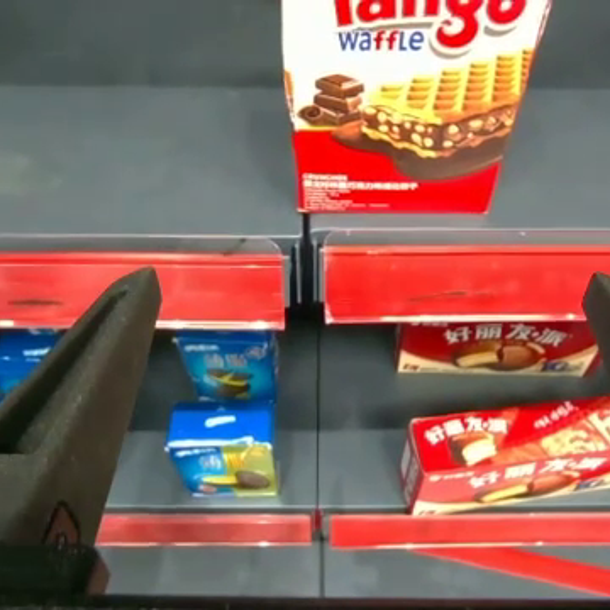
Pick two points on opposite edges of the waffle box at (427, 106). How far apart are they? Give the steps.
Actual size: about 9.5 cm
Endpoints: (288, 106), (517, 106)
Apparent size = 517 - 288 = 229 px
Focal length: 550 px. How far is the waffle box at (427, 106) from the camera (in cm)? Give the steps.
Distance = focal length * actual size / apparent size = 550 * 9.5 / 229 = 22.8 cm
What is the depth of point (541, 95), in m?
0.340
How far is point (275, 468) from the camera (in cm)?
54.5
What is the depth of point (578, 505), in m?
0.571
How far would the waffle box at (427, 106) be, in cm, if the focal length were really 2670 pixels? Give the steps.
Distance = focal length * actual size / apparent size = 2670 * 9.5 / 229 = 110.8 cm
